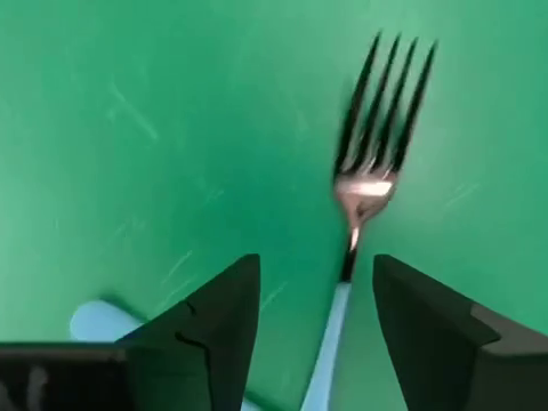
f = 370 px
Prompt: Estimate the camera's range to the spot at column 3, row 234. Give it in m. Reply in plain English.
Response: The spot at column 3, row 234 appears at a camera distance of 0.142 m.

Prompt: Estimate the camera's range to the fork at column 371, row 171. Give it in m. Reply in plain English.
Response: The fork at column 371, row 171 appears at a camera distance of 0.125 m.

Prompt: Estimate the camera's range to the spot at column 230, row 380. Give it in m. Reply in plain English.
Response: The spot at column 230, row 380 appears at a camera distance of 0.073 m.

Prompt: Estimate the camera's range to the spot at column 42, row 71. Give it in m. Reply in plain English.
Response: The spot at column 42, row 71 appears at a camera distance of 0.136 m.

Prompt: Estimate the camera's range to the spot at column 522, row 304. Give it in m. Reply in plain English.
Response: The spot at column 522, row 304 appears at a camera distance of 0.125 m.

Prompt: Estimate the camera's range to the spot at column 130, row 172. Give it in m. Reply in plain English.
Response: The spot at column 130, row 172 appears at a camera distance of 0.135 m.

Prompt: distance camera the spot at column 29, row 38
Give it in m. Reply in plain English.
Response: From where the picture was taken, the spot at column 29, row 38 is about 0.136 m away.

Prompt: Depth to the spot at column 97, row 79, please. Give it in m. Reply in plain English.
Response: In this image, the depth of the spot at column 97, row 79 is roughly 0.134 m.

